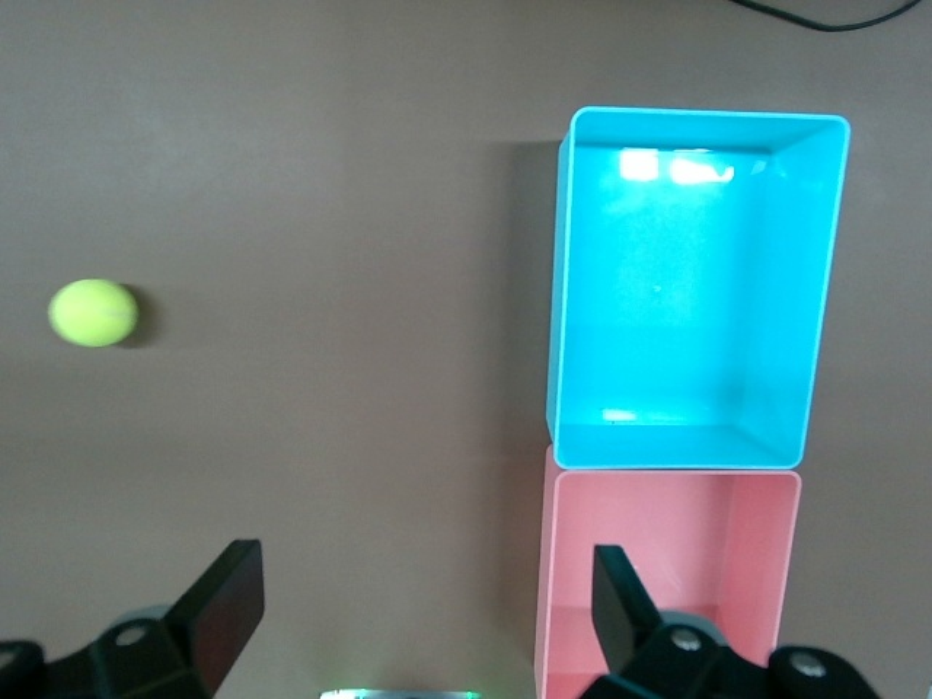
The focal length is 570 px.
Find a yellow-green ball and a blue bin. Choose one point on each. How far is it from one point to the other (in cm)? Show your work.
Yellow-green ball: pixel (92, 312), depth ~ 53.7 cm
Blue bin: pixel (696, 217), depth ~ 58.7 cm
Difference across the image ~ 60.9 cm
Depth difference = 58.7 - 53.7 = 5.0 cm
Distance = sqrt(difference across the image**2 + depth difference**2) = sqrt(60.9**2 + 5.0**2) = 61.1 cm
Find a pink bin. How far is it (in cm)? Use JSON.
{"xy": [704, 535], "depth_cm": 65.6}
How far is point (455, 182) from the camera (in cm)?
57.1
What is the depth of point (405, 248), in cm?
58.3
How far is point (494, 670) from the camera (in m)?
0.686
